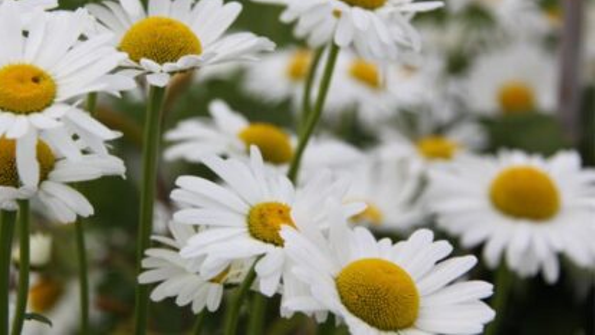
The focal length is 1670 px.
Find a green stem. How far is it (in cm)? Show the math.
Pixel: (314, 112)
Endpoints: (291, 179), (337, 46)
Size in pixels = √((337 - 291)² + (179 - 46)²) = 141 px
Real size ≈ 3.6 cm
Depth = focal length × real size / size in pixels = 1670 × 3.6 / 141 = 42.6 cm
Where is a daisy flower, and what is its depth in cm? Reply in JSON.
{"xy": [22, 85], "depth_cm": 36.1}
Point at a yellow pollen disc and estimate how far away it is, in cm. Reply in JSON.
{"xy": [7, 166], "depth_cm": 37.1}
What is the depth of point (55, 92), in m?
0.364
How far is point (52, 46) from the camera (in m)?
0.372
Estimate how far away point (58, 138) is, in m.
0.353
